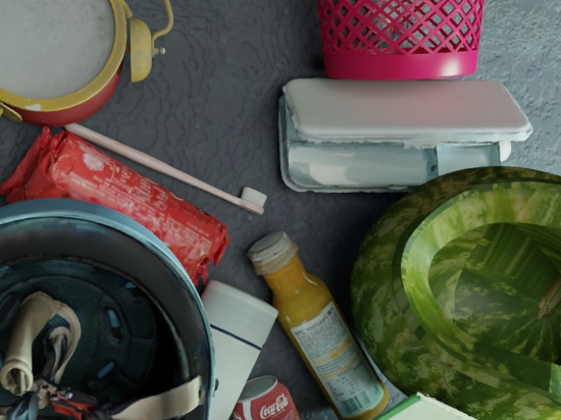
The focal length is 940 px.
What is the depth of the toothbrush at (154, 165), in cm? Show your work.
Edges: (70, 123), (264, 206)
True size parallel to the image plane ~ 17.3 cm
Size in the image = sqrt((264 - 70)**2 + (206 - 123)**2) = 211 px
Distance from the camera = focal length * true size / size in the image = 940 * 17.3 / 211 = 77.1 cm
